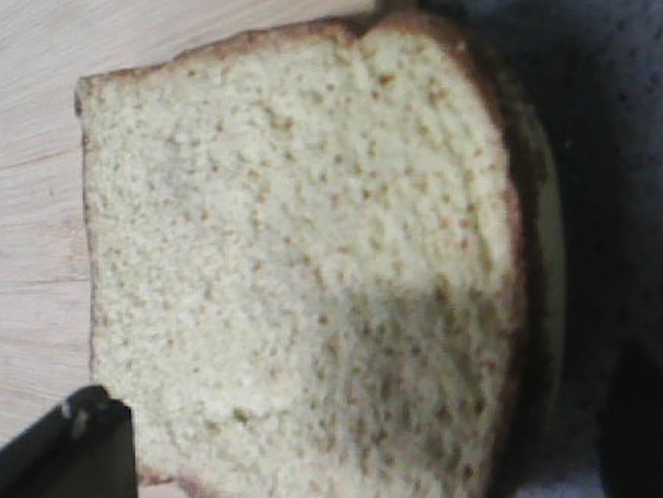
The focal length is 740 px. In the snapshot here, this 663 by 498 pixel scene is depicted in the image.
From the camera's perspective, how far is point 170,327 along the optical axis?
0.634 feet

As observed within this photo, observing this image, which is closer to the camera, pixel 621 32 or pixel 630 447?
pixel 630 447

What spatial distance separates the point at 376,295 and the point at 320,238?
0.02 m

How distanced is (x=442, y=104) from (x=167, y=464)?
12.1 cm

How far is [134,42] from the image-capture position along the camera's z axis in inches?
9.12

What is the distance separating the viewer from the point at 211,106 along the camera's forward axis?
17.8 centimetres

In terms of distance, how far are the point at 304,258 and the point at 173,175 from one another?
5.3 cm

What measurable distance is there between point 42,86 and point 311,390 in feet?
0.58

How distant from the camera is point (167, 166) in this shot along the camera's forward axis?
0.630 ft

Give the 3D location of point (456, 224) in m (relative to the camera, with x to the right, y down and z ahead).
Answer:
(0.022, -0.004, 0.130)

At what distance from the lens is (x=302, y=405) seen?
0.520 ft

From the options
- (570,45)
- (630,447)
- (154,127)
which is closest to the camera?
(630,447)

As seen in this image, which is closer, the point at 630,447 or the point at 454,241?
the point at 630,447

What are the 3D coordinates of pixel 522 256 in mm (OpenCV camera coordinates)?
(32, 1, 123)

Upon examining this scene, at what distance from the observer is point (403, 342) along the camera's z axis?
13.9 centimetres

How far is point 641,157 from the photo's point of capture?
0.463 ft

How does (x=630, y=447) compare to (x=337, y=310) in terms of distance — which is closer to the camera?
(x=630, y=447)

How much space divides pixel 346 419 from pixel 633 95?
0.278 ft

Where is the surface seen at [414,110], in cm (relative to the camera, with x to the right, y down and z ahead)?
(1.5, -2.5, 13.5)

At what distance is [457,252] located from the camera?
0.13m

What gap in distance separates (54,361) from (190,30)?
134mm

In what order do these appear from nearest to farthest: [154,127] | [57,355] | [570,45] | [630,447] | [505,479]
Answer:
1. [630,447]
2. [505,479]
3. [570,45]
4. [154,127]
5. [57,355]

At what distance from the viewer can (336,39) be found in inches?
5.84
